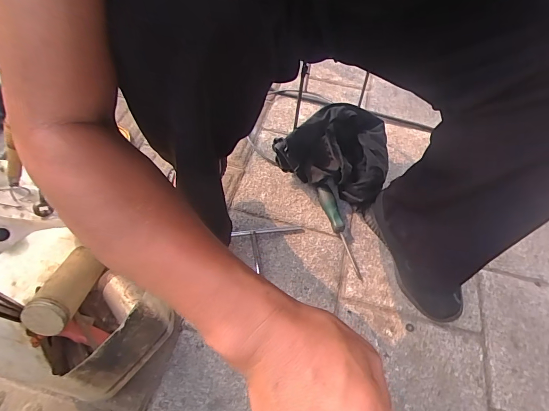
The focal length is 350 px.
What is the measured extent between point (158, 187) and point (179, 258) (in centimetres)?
6.1

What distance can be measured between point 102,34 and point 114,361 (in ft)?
1.273

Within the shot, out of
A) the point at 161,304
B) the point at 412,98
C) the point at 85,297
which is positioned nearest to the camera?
the point at 161,304

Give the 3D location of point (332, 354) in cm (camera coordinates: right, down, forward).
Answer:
(4.0, 10.3, 23.8)

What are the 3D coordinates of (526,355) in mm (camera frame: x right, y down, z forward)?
(427, 254, 586)

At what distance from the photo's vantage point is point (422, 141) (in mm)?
870

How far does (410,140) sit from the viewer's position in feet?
2.841

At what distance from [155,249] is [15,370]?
334 millimetres

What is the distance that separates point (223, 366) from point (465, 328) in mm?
422

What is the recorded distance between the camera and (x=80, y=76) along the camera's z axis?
232mm

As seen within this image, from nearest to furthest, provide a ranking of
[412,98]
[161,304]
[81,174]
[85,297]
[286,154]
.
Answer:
[81,174]
[161,304]
[85,297]
[286,154]
[412,98]

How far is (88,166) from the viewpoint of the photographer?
0.249 metres

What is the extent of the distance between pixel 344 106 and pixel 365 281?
0.365 meters

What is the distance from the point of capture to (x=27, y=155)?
264mm

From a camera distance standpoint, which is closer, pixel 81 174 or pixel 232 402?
pixel 81 174

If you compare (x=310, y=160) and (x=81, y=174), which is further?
(x=310, y=160)

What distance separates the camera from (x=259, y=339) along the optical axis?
0.247 metres

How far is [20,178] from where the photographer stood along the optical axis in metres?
0.378

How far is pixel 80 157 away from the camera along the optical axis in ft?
0.813

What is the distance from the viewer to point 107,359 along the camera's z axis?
1.384 feet

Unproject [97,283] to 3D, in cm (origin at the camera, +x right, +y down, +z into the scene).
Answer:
(-28.6, 12.6, 55.9)

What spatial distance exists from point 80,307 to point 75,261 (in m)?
0.076

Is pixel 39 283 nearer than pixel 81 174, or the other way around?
pixel 81 174
